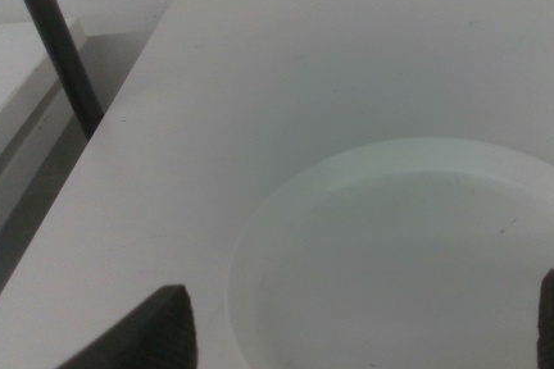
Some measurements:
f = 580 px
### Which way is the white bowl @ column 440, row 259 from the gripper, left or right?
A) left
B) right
B

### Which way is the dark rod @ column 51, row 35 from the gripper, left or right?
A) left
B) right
A

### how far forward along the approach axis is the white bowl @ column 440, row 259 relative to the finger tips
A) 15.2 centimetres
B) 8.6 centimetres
A

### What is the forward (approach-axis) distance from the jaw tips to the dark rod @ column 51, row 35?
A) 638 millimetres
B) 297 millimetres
B

